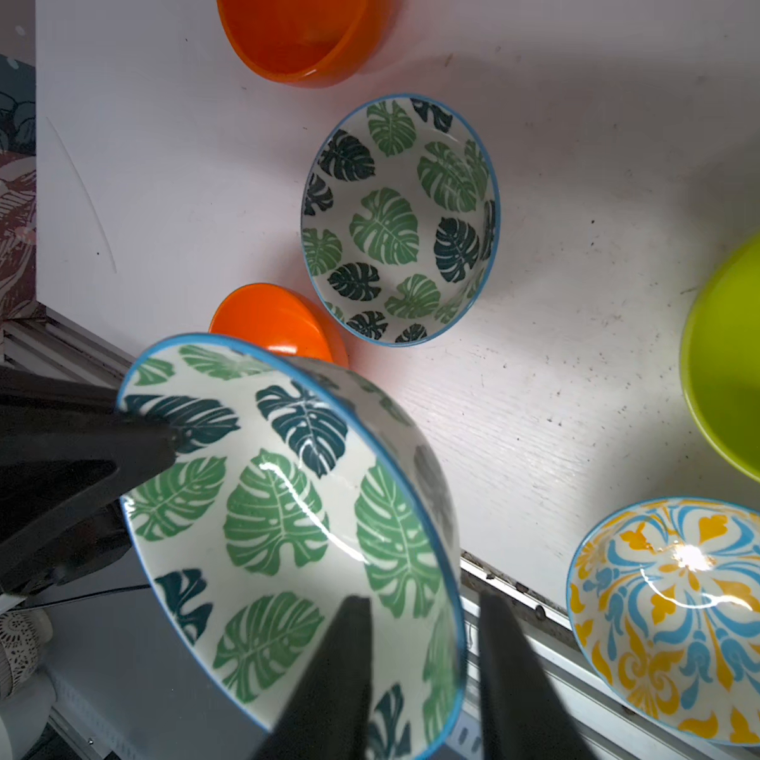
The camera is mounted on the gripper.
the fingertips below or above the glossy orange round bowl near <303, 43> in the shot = Below.
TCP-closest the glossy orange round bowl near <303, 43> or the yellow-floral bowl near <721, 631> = The yellow-floral bowl.
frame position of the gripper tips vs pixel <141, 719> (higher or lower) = Higher.
